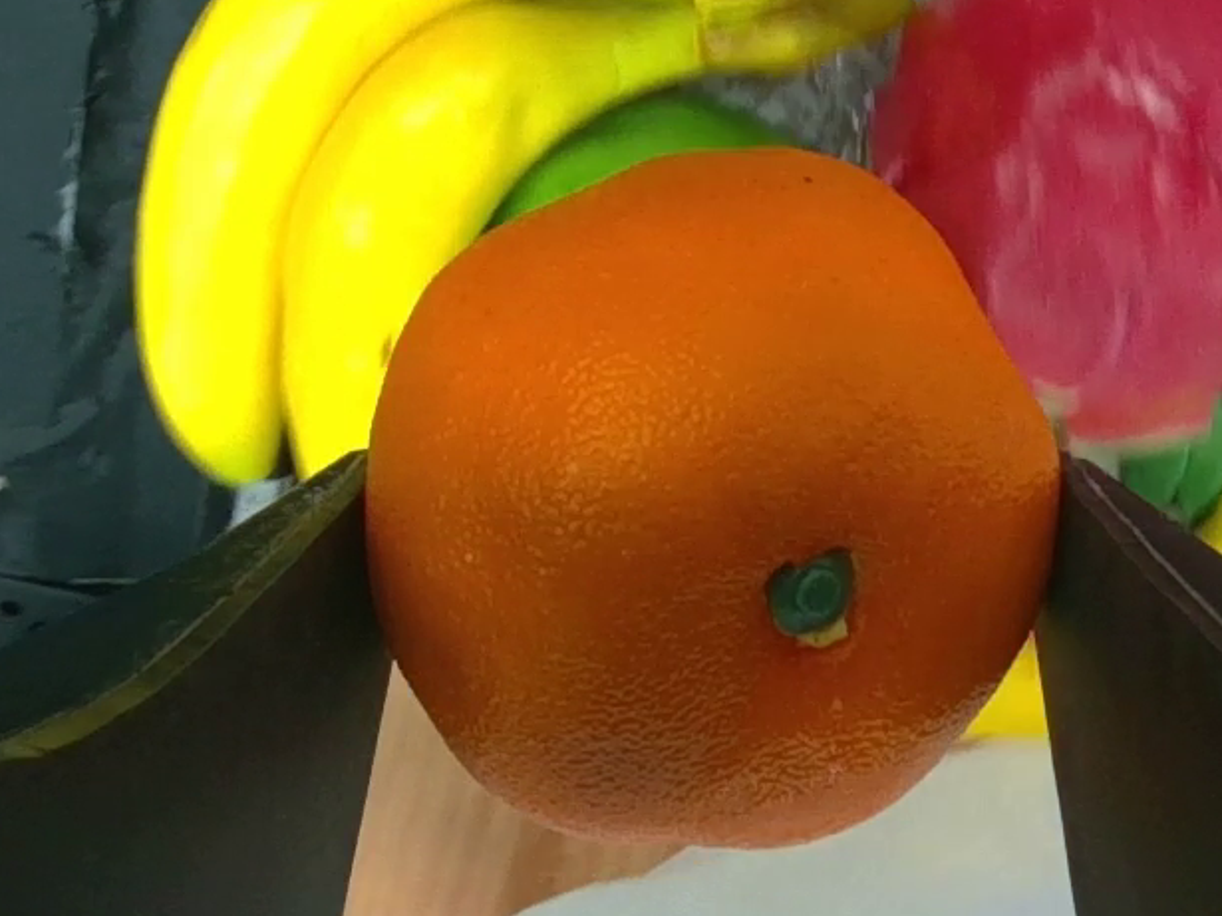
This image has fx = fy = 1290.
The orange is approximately 6.7 cm in width.
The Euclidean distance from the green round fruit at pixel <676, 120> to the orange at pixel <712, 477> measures 16.1 cm.
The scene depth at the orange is 11.3 cm.
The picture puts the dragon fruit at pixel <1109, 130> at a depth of 22.3 cm.
